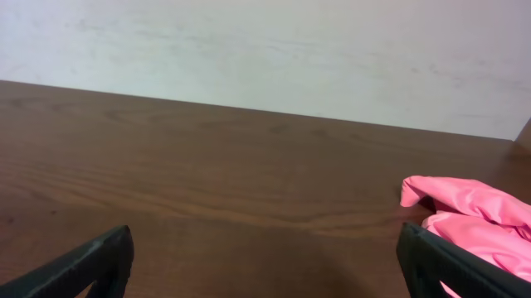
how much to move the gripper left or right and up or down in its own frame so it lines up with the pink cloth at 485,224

Go 23.2 centimetres to the right and 11.8 centimetres down.

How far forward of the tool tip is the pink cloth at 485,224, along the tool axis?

Close to 15.0 centimetres.

